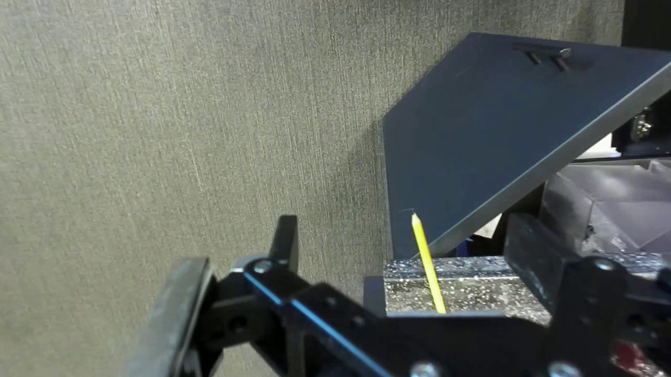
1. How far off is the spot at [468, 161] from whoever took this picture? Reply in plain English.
479 millimetres or so.
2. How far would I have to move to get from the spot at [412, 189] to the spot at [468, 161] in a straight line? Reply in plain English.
It's about 101 millimetres.
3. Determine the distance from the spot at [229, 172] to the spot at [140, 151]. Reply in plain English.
roughly 315 millimetres
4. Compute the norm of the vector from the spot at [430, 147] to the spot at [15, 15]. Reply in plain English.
approx 1350 millimetres
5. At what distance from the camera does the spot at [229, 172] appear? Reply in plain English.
The spot at [229, 172] sits about 1308 millimetres away.
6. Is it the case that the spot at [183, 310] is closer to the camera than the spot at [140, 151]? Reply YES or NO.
YES.
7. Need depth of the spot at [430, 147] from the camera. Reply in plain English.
Roughly 618 millimetres from the viewpoint.
